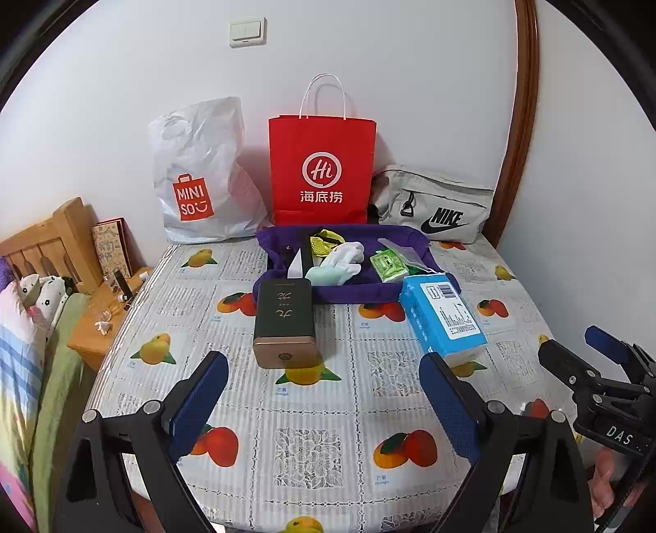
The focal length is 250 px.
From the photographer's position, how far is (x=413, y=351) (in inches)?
14.43

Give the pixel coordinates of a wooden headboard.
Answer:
(49, 242)

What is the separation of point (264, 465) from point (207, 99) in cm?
75.1

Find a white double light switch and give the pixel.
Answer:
(247, 31)

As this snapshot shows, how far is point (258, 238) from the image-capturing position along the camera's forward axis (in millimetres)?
517

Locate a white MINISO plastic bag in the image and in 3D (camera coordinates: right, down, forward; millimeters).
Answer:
[201,176], at (-237, -211, 415)

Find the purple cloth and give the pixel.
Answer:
(356, 291)

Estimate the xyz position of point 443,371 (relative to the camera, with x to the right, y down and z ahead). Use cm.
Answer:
(4.9, 3.6, 9.1)

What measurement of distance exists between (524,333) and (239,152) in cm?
68.9

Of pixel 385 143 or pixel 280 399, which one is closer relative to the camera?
pixel 280 399

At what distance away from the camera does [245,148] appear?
1.843 ft

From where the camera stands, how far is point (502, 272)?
534 mm

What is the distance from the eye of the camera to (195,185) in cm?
42.3

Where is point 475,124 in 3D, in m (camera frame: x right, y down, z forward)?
(0.447, -0.473, 0.527)

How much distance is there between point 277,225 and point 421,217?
1.169 feet

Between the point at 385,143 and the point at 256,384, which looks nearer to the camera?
the point at 256,384

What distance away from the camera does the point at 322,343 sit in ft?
1.218

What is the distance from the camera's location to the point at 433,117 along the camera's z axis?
20.75 inches

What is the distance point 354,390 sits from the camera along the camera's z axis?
314mm

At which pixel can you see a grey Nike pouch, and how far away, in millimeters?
[438,202], 548 millimeters

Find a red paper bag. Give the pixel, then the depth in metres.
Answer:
(322, 168), 0.504 metres

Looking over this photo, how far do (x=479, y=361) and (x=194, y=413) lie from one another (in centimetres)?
41.8

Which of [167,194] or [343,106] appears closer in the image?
[167,194]
